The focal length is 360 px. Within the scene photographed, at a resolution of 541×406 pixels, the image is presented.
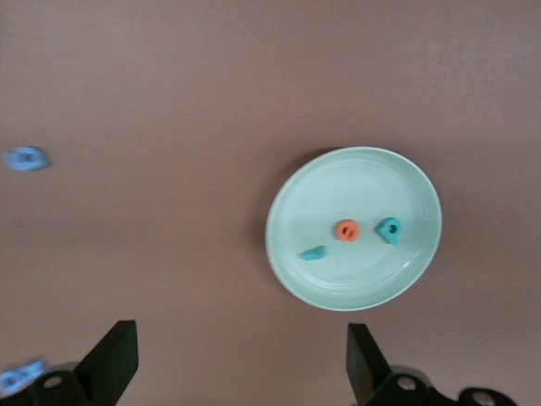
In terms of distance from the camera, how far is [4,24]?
0.337 m

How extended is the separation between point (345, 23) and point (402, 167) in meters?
0.160

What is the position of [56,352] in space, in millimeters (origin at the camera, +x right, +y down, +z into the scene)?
(-275, 192, 455)

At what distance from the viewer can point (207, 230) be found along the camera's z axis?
41.5 centimetres

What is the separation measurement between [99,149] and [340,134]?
260 millimetres

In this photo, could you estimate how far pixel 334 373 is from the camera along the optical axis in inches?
19.37

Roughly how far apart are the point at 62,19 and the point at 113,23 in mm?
48

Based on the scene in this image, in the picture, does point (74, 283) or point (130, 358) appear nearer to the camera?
point (130, 358)

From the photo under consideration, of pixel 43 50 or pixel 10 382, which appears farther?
pixel 10 382

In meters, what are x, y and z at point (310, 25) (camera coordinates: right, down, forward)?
(0.040, -0.178, 0.354)

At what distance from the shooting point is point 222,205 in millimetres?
407

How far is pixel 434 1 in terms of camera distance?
0.354 m

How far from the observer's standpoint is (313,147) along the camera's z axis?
1.288 feet

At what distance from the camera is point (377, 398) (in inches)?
3.93

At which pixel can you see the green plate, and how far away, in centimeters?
(358, 176), 39.9 centimeters

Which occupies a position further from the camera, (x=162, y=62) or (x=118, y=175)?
(x=118, y=175)

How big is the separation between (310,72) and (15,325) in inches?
18.30

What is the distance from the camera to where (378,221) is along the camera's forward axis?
419 millimetres
